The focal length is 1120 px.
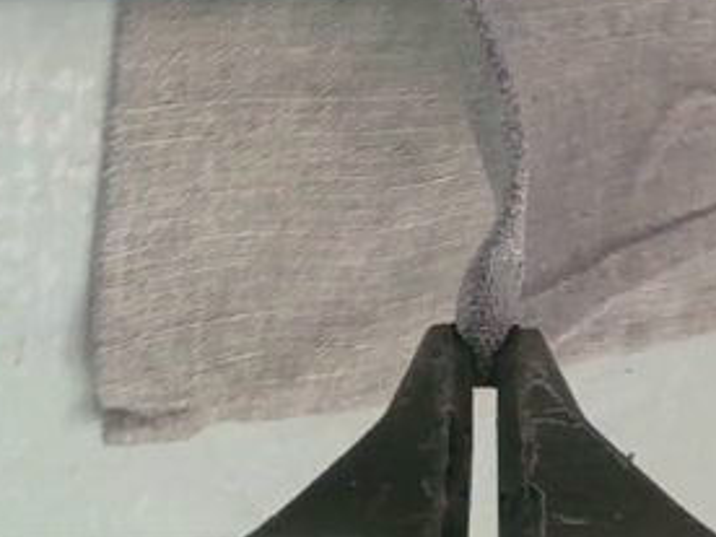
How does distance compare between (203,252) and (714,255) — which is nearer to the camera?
(203,252)

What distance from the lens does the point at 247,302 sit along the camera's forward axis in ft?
0.680

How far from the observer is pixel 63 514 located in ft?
0.714

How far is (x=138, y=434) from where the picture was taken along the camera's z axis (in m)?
0.214

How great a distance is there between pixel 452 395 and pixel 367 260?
0.341 ft

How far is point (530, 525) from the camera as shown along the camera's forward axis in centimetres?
8.1

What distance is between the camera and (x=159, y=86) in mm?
176

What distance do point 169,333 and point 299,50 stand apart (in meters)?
0.056

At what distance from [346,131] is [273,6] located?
0.028 metres

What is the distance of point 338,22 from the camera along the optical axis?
18.2 cm

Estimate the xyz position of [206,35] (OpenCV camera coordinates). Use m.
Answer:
(-0.023, -0.036, 0.174)

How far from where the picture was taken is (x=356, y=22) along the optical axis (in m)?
0.184

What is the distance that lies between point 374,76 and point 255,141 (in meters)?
0.023

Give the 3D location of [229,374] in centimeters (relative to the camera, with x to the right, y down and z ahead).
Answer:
(-2.3, 2.0, 21.6)

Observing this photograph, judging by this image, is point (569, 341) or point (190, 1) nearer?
point (190, 1)

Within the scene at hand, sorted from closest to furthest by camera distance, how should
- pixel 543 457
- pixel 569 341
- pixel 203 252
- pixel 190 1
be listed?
pixel 543 457 < pixel 190 1 < pixel 203 252 < pixel 569 341

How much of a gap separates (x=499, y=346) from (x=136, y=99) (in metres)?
0.075

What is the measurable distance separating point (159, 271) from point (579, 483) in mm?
119

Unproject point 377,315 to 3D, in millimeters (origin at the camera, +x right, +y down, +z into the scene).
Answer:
(5, 9, 224)

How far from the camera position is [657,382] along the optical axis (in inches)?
11.14

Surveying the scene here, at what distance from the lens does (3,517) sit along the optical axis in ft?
0.693

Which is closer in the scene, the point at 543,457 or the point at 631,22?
the point at 543,457

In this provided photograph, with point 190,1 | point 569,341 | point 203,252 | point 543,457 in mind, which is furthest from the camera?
point 569,341
